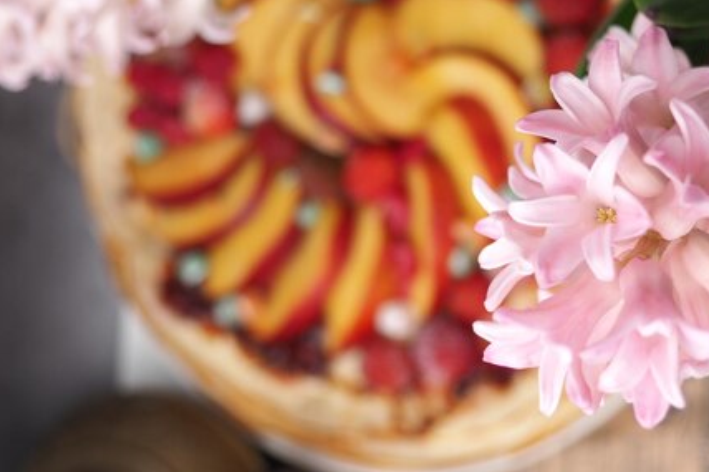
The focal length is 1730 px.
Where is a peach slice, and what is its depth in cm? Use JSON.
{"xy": [424, 83], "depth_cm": 66.4}
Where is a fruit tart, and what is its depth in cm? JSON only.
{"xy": [353, 166], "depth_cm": 69.0}
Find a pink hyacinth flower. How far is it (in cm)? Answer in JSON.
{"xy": [658, 236], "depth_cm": 38.4}
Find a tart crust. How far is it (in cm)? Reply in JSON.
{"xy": [320, 396], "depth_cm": 71.3}
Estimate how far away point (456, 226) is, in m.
0.674
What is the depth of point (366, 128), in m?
0.685
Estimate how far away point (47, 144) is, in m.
0.761
